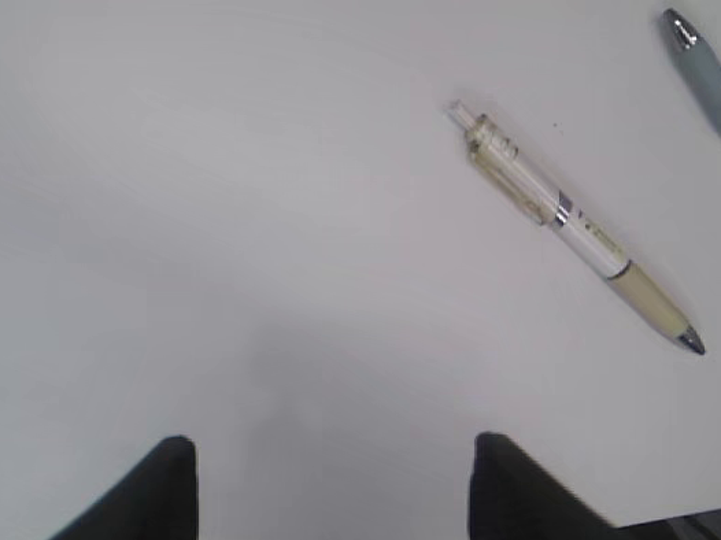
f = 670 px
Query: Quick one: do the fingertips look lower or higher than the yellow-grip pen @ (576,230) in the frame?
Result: lower
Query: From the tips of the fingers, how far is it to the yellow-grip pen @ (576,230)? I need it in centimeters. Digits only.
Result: 19.0
